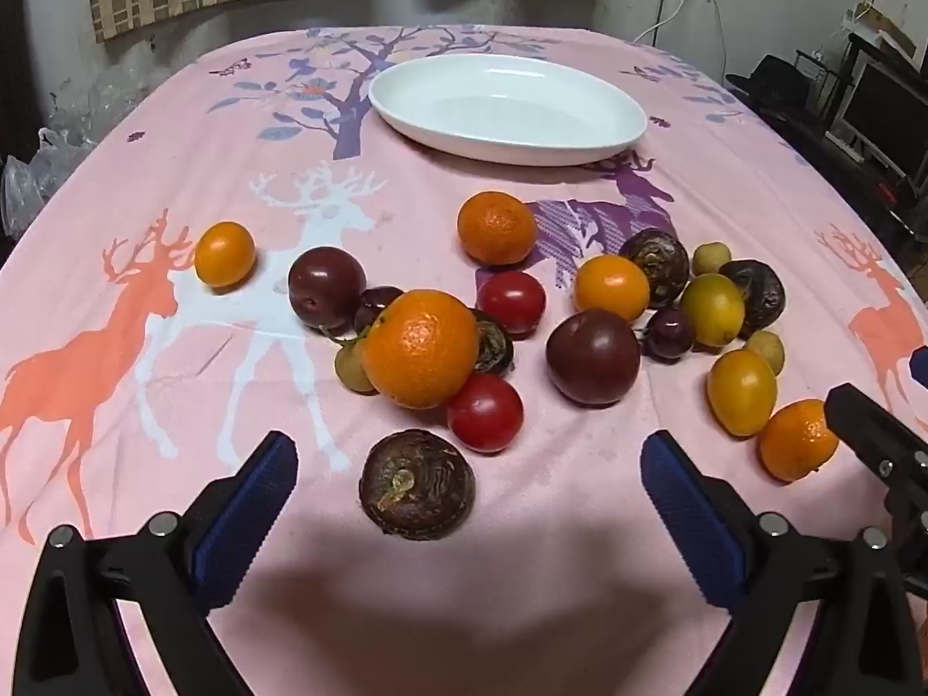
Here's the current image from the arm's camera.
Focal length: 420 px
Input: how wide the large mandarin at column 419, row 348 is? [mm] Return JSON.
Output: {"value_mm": 38}
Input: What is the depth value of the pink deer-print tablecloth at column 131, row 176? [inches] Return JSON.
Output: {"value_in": 11.1}
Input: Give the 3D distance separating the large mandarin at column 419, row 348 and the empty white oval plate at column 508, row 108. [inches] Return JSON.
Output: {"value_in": 12.9}
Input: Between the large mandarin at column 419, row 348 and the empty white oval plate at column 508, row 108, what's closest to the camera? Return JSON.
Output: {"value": "large mandarin"}
